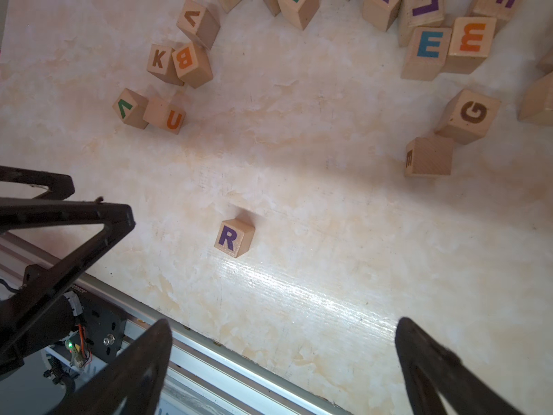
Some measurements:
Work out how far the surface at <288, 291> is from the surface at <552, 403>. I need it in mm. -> 243
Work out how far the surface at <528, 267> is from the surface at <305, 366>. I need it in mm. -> 229
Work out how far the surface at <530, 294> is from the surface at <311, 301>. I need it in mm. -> 194
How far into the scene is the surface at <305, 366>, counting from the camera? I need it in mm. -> 260
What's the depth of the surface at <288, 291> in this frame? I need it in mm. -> 263
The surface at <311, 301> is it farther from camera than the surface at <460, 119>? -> yes
